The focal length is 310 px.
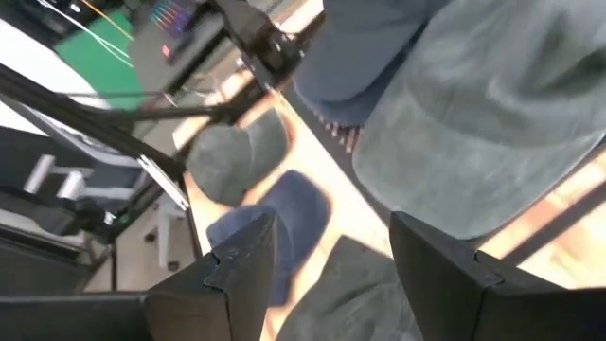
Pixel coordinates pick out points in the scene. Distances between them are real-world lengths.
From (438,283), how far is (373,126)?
0.21 m

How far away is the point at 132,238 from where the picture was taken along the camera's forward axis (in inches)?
98.78

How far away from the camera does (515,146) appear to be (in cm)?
19.0

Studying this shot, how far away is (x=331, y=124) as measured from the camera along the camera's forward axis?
36.1cm

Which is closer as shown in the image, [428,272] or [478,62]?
[428,272]

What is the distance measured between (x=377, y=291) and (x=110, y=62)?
3625mm

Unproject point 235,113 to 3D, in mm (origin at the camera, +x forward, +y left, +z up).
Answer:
(733, 175, 136)

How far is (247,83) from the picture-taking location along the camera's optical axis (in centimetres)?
76.8

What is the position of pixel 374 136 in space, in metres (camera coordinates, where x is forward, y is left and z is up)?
(0.264, -0.056, 0.029)

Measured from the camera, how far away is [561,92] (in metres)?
0.18

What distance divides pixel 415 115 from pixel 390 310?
248 millimetres

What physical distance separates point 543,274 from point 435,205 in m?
0.21

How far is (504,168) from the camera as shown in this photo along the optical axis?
193 mm

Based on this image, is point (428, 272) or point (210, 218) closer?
point (428, 272)

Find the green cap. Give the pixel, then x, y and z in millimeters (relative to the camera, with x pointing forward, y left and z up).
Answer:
(492, 124), at (189, -114, 28)

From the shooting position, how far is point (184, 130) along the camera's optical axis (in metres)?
0.86

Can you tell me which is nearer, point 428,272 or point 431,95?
point 428,272

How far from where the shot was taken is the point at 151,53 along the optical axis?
1.14 m
